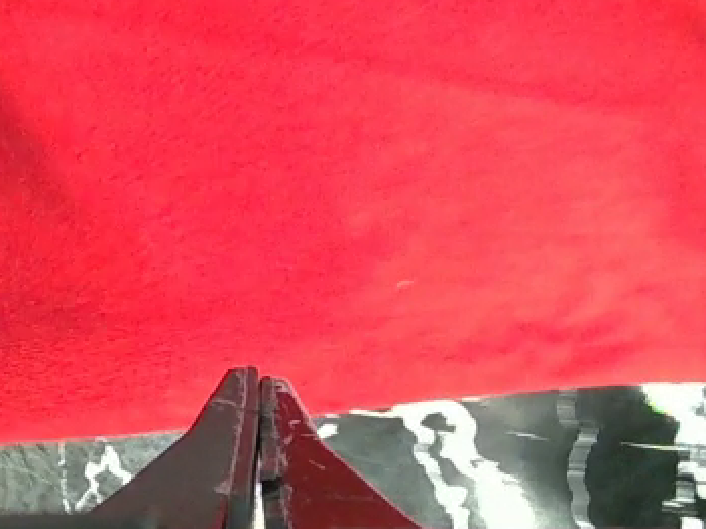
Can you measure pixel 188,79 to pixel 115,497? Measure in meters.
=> ~0.112 m
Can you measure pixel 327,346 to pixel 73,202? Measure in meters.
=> ~0.080 m
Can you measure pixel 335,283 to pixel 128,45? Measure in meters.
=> ~0.081 m
